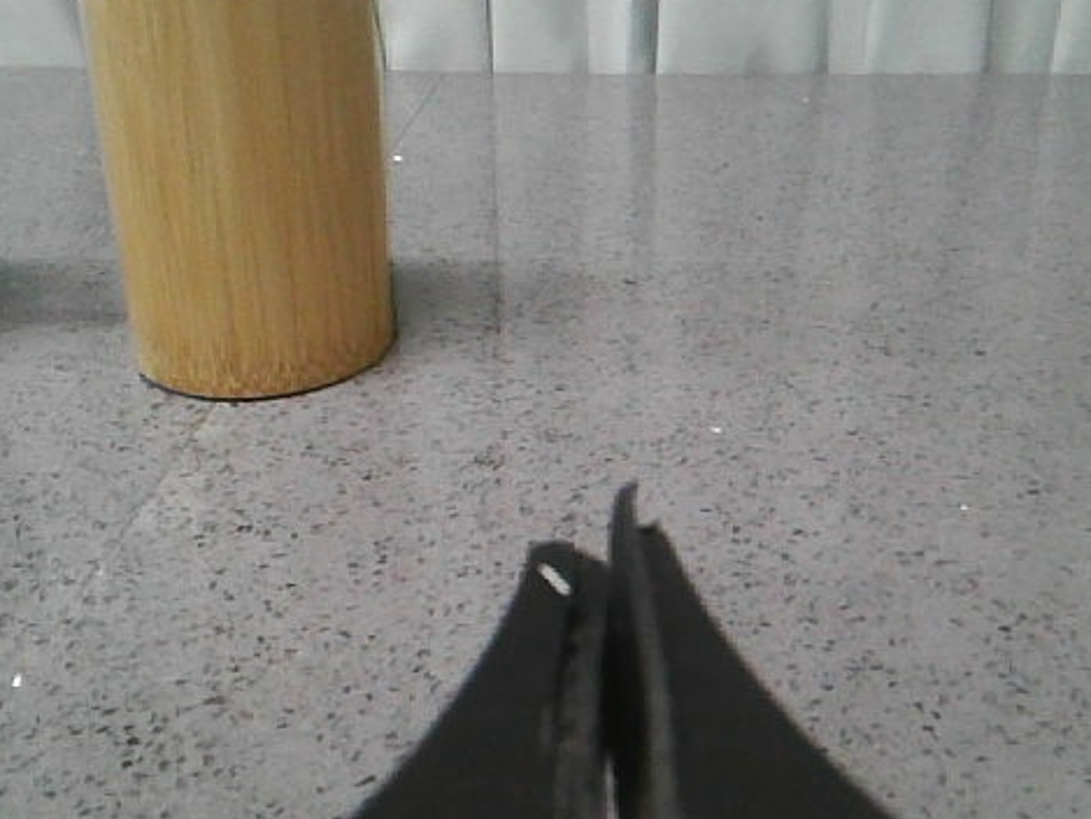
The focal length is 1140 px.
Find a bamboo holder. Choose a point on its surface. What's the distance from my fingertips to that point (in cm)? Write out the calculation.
Where the fingertips would meet: pixel (610, 624), depth: about 11.7 cm
Bamboo holder: pixel (229, 29), depth: about 30.0 cm
Forward = object depth - fingertip depth = 30.0 - 11.7 = 18.3 cm
Right of the fingertips: about -9.5 cm
Down from the fingertips: about -10.5 cm
Distance = sqrt(forward^2 + right^2 + down^2) = sqrt(18.3^2 + (-9.5)^2 + (-10.5)^2) = 23.1 cm
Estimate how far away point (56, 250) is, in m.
0.461
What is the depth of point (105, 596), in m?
0.260
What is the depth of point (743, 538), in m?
0.279
